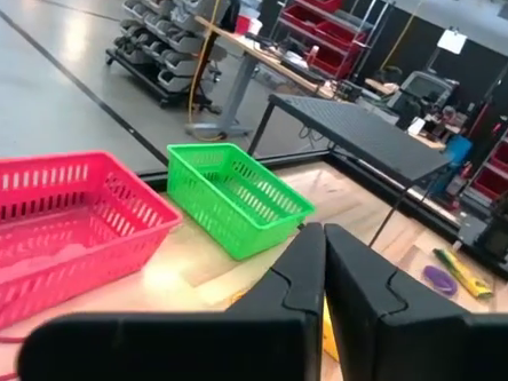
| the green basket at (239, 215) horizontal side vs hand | left |
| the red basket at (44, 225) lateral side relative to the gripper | left |
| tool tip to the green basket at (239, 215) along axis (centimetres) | 22 |
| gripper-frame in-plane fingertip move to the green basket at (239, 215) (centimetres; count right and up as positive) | [-6, -10] |
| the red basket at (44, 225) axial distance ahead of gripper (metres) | 0.18 |
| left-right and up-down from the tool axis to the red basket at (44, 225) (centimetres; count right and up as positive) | [-22, -9] |
